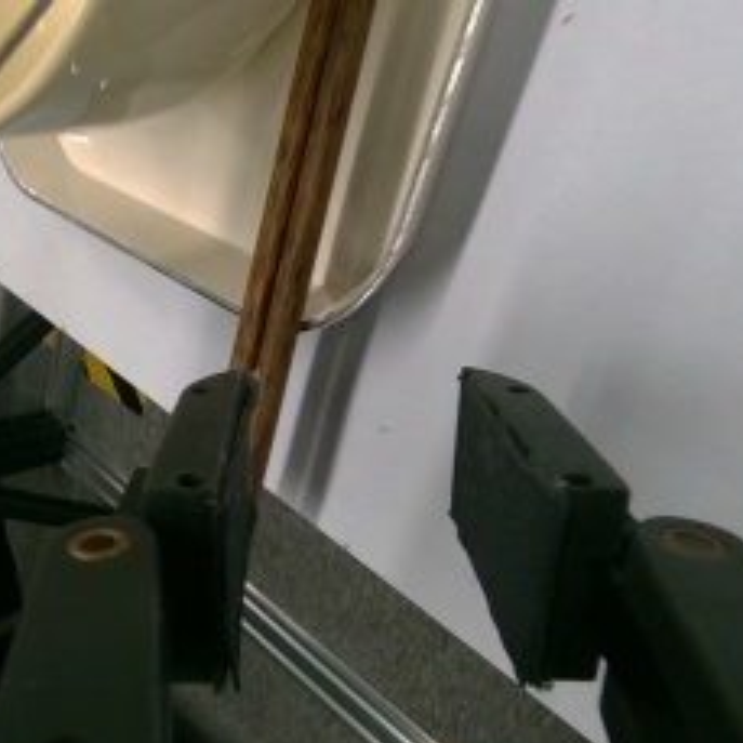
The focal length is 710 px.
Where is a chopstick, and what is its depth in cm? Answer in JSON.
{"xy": [342, 56], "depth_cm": 13.1}
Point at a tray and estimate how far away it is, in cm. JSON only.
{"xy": [154, 180], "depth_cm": 19.7}
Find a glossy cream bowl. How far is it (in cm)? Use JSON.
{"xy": [118, 56], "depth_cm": 11.3}
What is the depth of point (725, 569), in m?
0.07
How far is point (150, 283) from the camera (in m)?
0.21
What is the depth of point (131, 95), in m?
0.13
